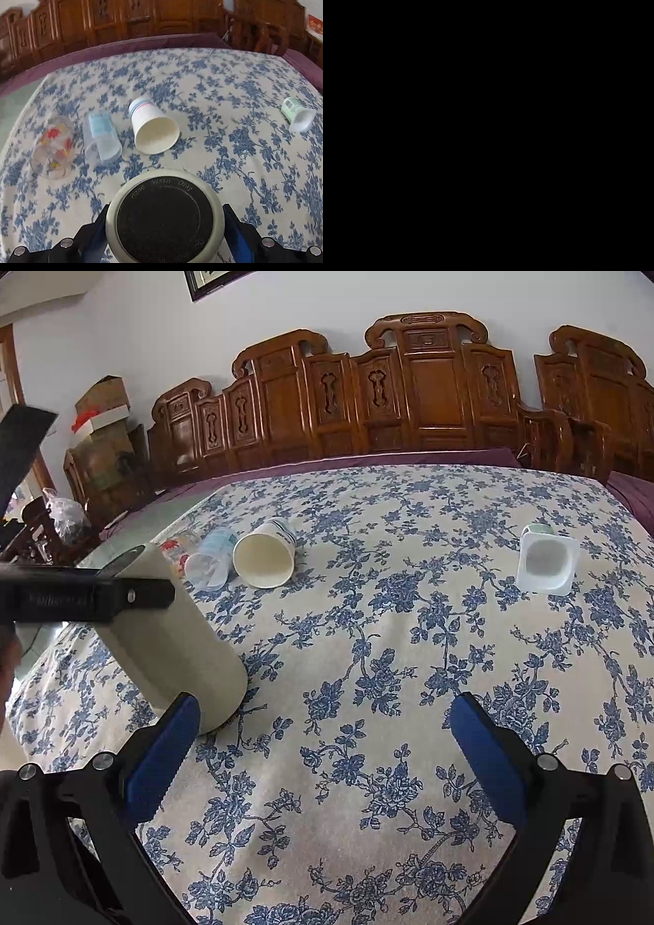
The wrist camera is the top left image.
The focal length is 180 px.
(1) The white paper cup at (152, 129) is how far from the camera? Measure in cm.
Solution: 26.0 centimeters or so.
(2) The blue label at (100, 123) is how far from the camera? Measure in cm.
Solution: 26.8 centimeters or so.
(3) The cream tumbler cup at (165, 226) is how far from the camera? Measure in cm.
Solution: 8.2 centimeters or so.
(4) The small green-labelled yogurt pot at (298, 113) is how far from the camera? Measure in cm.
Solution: 28.0 centimeters or so.
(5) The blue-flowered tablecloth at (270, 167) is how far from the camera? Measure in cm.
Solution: 25.4 centimeters or so.
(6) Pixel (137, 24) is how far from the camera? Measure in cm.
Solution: 106.0 centimeters or so.
